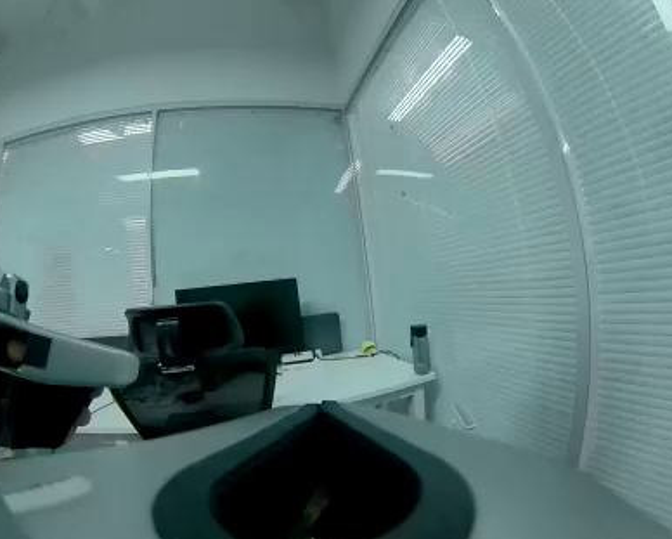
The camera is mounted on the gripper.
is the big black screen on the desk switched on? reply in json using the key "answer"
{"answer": "no"}
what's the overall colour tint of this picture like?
the whole picture has a cool, greenish-teal tint.
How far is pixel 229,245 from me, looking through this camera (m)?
1.36 m
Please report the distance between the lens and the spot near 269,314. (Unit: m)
1.27 m
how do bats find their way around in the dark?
most bats make high-pitched calls and listen for the echoes.
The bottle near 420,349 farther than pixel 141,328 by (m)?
0.42 m
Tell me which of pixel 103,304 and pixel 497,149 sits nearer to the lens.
pixel 497,149
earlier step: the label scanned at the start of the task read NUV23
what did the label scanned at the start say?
it said NUV23
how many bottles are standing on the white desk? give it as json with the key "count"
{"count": 1}
